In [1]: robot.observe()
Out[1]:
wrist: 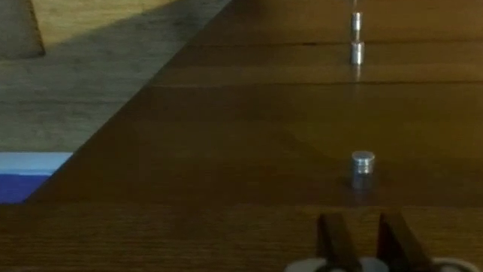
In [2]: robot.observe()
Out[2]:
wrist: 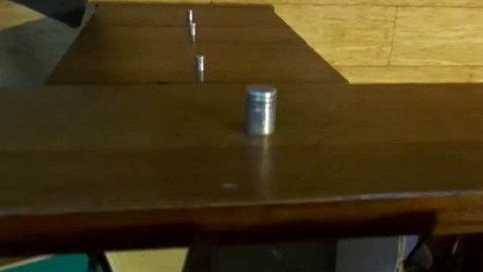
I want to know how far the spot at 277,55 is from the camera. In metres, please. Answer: 0.764 m
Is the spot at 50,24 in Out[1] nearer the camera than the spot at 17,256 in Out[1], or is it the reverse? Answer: the spot at 17,256 in Out[1]
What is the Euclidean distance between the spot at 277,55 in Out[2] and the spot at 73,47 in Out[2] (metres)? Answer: 0.282 m
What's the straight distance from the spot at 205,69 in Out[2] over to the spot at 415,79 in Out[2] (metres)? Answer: 0.745 m
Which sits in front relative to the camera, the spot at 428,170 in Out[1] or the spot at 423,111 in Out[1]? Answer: the spot at 428,170 in Out[1]
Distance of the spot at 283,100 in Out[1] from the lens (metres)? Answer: 0.406 m
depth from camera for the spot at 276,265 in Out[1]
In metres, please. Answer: 0.216 m
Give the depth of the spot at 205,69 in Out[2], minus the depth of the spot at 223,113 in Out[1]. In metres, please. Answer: 0.298 m
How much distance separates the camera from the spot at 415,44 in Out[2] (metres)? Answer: 1.254 m
